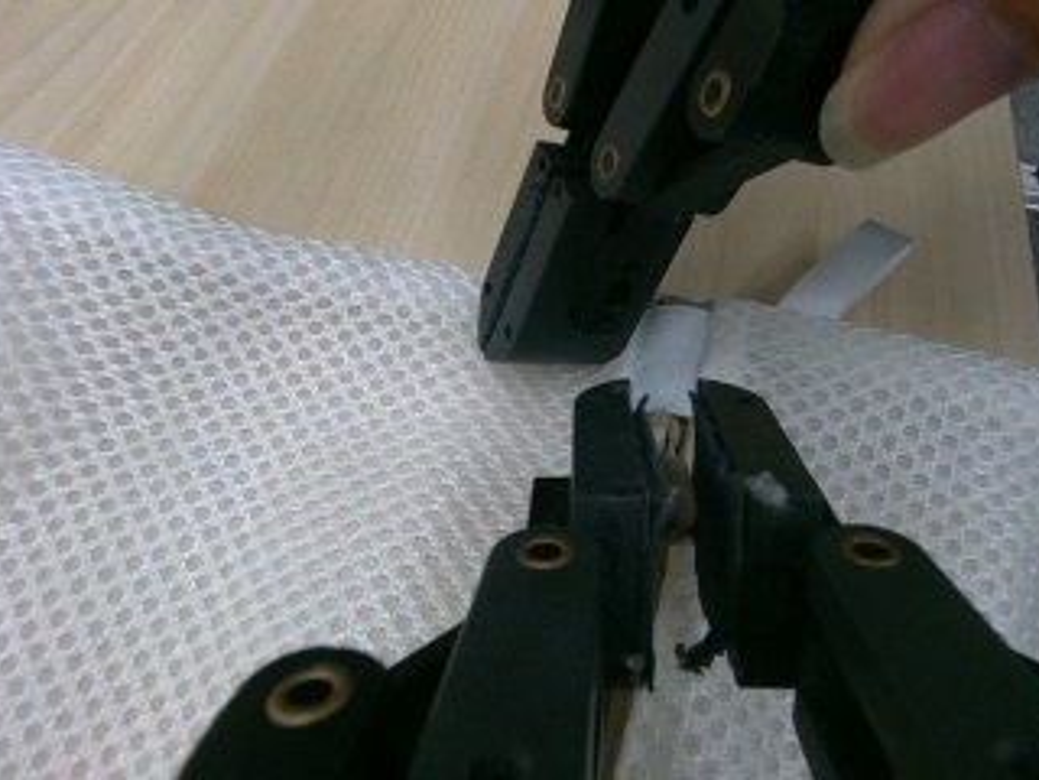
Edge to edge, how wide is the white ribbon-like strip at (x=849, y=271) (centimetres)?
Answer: 1.2 cm.
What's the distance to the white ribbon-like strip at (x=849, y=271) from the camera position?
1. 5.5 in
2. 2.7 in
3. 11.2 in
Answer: 1
